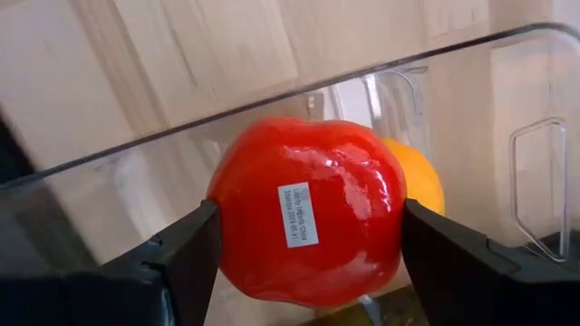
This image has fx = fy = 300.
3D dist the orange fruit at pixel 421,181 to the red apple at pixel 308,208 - 113 mm
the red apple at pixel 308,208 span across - 58 mm
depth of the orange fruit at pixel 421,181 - 175 mm
